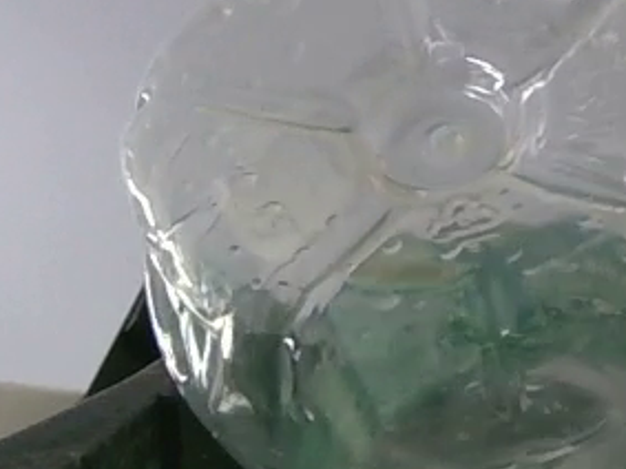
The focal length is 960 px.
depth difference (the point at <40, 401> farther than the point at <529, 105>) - 160 mm
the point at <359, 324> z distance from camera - 100 mm
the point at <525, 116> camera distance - 107 mm
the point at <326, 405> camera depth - 103 mm
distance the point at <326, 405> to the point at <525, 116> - 39 mm
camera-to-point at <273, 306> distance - 102 mm
